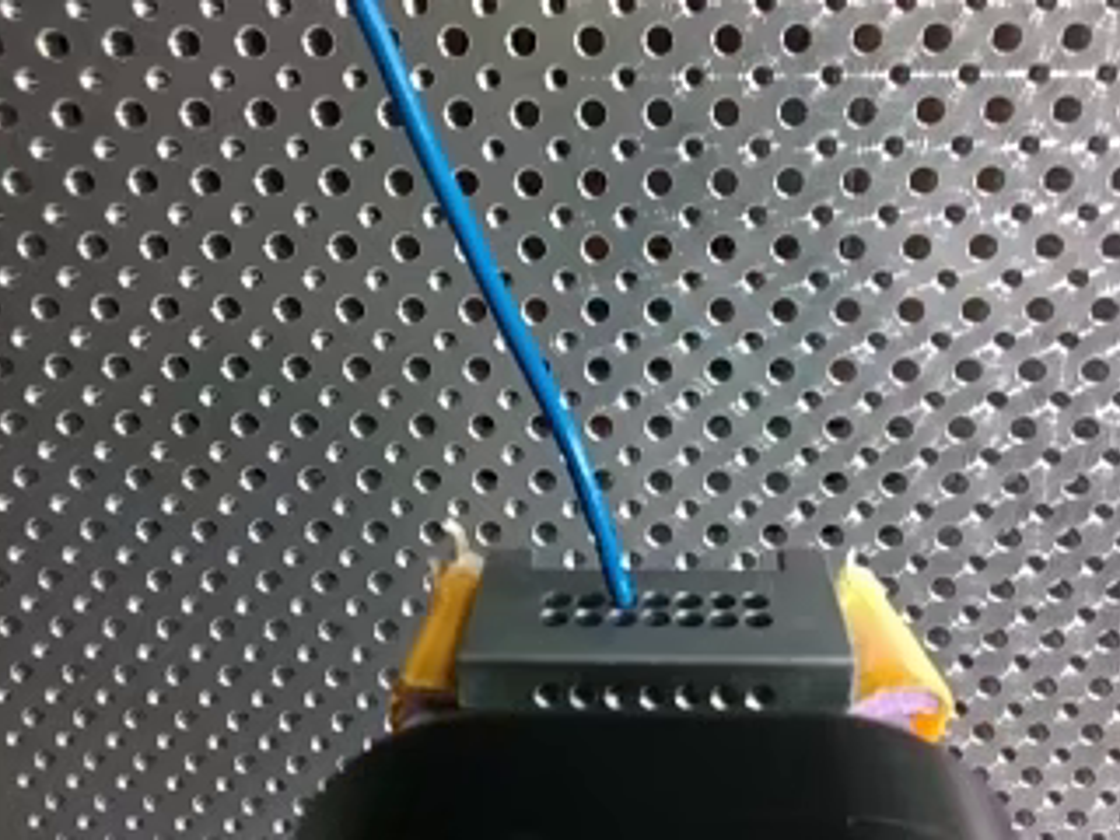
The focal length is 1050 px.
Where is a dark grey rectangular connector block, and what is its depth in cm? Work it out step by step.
Location: (726, 642)
Edge pixels: (467, 631), (845, 631)
Apparent size = 845 − 467 = 378 px
Real size ≈ 3.9 cm
Distance = focal length × real size / apparent size = 1050 × 3.9 / 378 = 10.8 cm
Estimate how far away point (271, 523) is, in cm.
37.3
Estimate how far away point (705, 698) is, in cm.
10.6
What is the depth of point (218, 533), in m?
0.375
